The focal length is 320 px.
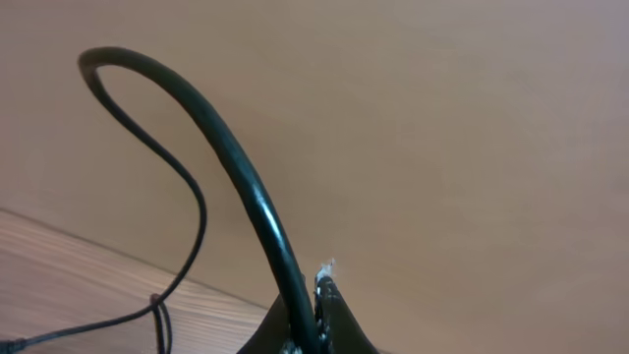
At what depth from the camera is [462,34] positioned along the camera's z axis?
217 millimetres

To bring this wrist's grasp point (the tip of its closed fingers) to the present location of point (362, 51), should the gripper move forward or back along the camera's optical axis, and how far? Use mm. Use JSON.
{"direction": "forward", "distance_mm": 139}

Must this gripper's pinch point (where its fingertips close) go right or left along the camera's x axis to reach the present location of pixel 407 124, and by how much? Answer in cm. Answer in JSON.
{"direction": "right", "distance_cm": 7.8}

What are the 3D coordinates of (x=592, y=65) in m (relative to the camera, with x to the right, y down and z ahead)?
(0.189, -0.077, 0.216)

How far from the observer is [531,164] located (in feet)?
0.894

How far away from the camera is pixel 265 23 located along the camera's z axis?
0.232 meters

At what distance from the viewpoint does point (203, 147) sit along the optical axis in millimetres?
316

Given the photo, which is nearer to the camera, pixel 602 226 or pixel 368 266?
pixel 602 226

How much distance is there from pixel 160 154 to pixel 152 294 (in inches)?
9.27

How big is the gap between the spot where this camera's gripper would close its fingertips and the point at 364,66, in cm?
19.1

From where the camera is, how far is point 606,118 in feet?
0.778

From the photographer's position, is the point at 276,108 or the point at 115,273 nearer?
the point at 276,108

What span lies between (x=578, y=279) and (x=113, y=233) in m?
0.584

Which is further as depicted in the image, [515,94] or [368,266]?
[368,266]

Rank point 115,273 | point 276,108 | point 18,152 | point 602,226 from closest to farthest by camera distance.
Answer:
point 276,108, point 602,226, point 18,152, point 115,273

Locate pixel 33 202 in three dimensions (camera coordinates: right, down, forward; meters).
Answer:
(-0.373, 0.032, 0.419)

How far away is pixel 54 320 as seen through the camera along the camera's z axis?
0.386m

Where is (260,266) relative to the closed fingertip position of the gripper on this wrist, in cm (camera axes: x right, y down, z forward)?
(-7.4, 8.8, 34.2)

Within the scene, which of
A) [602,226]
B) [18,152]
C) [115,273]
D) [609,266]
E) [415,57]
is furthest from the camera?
[115,273]

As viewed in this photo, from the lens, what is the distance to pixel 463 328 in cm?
46.6

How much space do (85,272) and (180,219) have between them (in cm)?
17.0

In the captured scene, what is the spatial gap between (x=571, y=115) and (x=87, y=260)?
57.7 centimetres

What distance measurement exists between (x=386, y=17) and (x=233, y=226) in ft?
0.928

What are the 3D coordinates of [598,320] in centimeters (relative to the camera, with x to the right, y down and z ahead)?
(35.9, 18.1, 40.2)

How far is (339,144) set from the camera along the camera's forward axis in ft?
0.950

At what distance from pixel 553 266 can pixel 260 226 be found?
406 millimetres

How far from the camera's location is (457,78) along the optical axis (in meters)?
0.236
